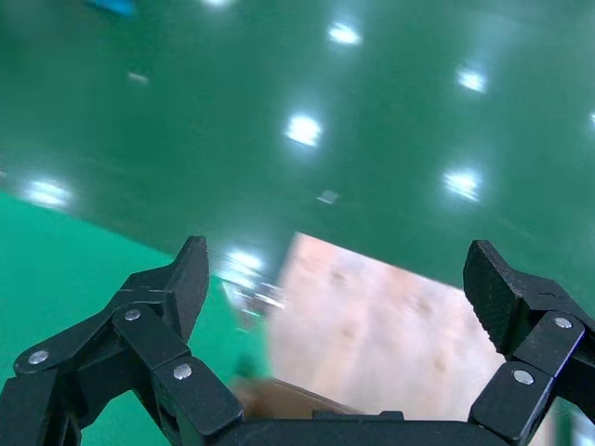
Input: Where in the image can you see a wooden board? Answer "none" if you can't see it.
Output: (x=364, y=324)
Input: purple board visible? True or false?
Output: False
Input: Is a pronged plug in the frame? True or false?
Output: False
